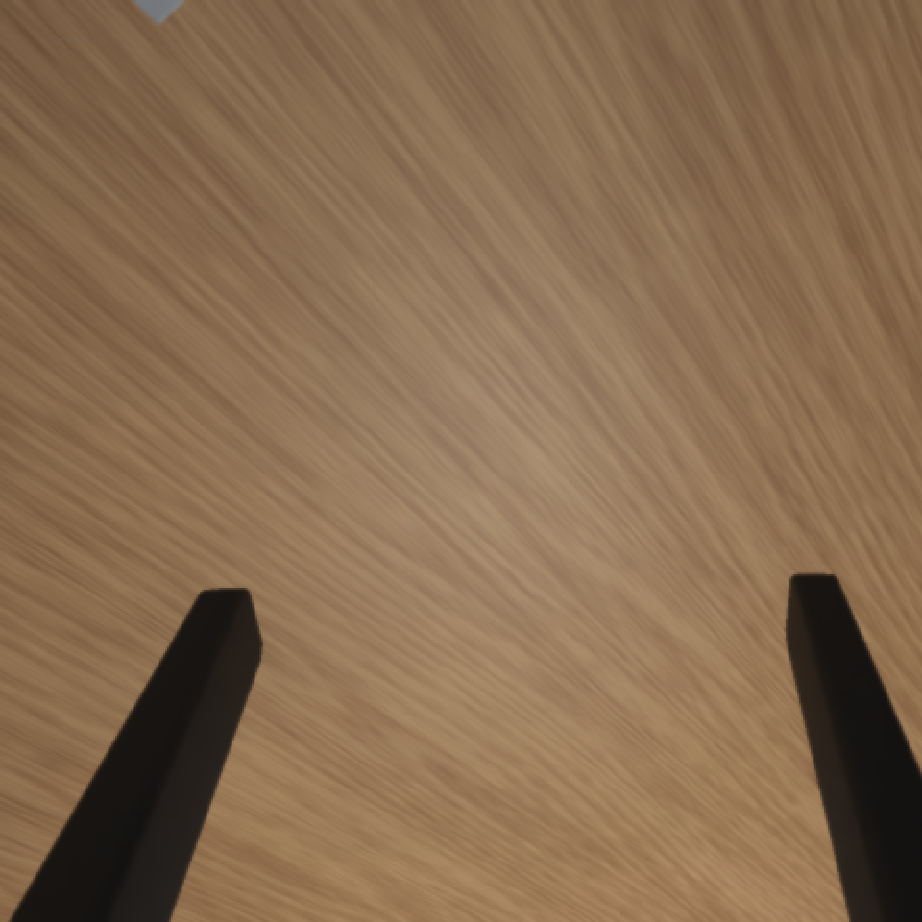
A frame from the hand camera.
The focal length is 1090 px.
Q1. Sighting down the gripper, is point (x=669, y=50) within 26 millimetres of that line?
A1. no

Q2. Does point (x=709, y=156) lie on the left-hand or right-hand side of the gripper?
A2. right

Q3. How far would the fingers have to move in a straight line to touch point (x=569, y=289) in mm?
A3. 157

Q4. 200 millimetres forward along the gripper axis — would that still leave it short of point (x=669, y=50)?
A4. no

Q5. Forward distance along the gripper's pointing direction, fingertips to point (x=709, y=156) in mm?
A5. 154

